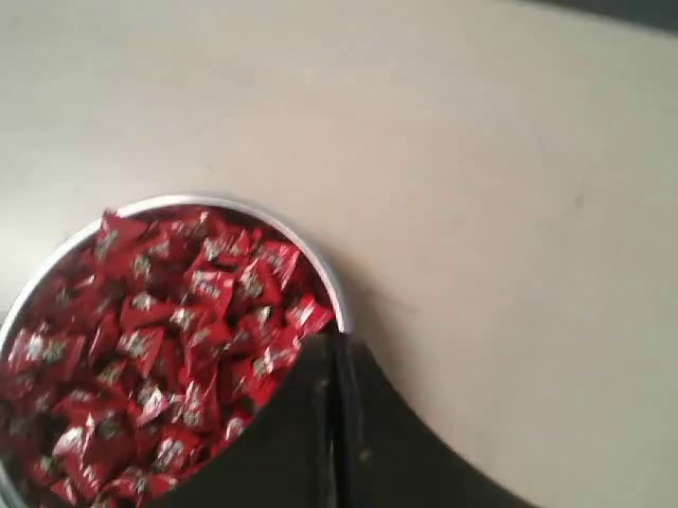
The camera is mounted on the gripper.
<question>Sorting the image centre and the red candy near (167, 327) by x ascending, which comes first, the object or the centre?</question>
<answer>The object</answer>
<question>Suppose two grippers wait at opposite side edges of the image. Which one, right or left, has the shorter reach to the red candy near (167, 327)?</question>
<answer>Left</answer>
